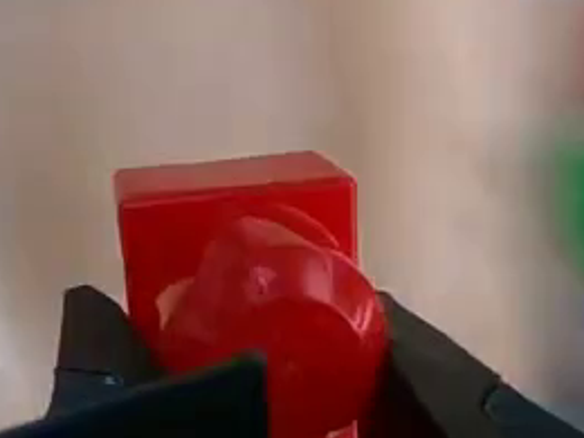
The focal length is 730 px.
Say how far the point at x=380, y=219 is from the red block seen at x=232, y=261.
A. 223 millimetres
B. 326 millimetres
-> A
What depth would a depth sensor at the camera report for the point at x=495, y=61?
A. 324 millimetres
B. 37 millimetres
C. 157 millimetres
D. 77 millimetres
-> A
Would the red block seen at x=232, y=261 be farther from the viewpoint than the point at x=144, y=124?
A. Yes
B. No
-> B
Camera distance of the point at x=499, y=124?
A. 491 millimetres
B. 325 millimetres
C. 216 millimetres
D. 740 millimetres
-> B
